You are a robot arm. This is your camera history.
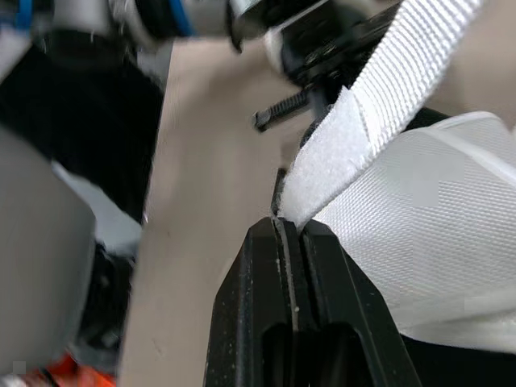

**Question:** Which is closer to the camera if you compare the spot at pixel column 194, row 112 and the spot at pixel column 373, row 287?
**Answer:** spot at pixel column 373, row 287

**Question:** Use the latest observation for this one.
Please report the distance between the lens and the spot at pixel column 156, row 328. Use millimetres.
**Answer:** 181

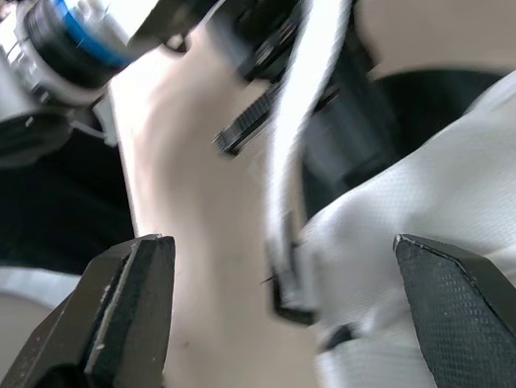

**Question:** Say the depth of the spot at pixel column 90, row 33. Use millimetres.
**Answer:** 192

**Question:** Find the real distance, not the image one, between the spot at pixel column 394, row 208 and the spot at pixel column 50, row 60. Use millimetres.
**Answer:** 194

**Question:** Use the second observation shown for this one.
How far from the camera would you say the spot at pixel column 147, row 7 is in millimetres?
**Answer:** 116

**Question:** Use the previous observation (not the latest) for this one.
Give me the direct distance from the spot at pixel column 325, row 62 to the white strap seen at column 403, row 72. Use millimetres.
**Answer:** 117

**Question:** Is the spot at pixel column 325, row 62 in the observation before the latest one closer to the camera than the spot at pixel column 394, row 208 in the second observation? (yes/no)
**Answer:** No

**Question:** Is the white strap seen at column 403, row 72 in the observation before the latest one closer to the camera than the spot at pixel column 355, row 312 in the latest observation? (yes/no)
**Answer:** Yes

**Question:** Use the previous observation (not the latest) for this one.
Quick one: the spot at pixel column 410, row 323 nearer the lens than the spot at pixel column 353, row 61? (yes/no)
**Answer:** Yes

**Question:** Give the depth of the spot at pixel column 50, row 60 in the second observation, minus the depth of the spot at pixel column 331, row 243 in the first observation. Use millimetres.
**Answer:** 135

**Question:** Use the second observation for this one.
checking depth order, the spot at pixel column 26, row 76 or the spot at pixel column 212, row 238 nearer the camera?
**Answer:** spot at pixel column 212, row 238

